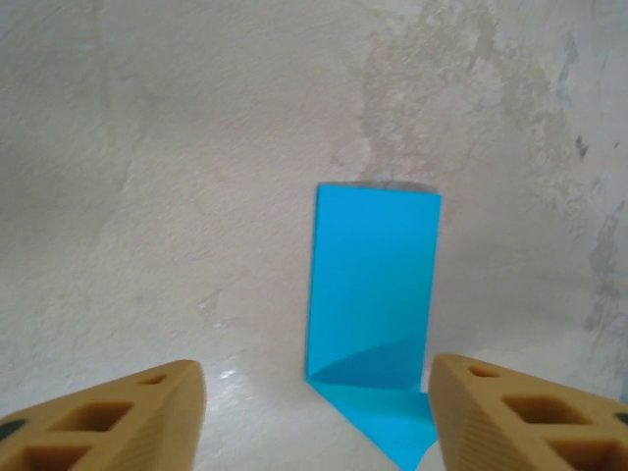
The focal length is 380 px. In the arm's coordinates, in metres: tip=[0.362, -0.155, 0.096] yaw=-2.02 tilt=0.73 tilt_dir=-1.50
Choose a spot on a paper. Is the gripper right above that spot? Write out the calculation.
Paper: at (373, 285)
Going straight down, the gripper lands at: (192, 298)
Gap right in the image ≈ 0.105 m
Gap up in the image ≈ -0.010 m (measured in the arm's xy plane; from this camera angle, the point appears above the landing spot)
Image right, in the arm's axes = (cos(yaw), sin(yaw)) = (cos(-2.02), sin(-2.02)) = (-0.434, -0.901)
Image up, in the arm's axes = (-sin(yaw), cos(yaw)) = (0.901, -0.434)
Move = gap right × image right + gap up × image up = 0.105 × (-0.434, -0.901) + (-0.010) × (0.901, -0.434) = (-0.055, -0.090) m
Target = tip + move = (0.362, -0.155) + (-0.055, -0.090) = (0.307, -0.245) m
Distance to move = √((-0.055)² + (-0.090)²) = 0.105 m
Lined up (within 0.02 m)? 0.105 ≥ 0.02, so no
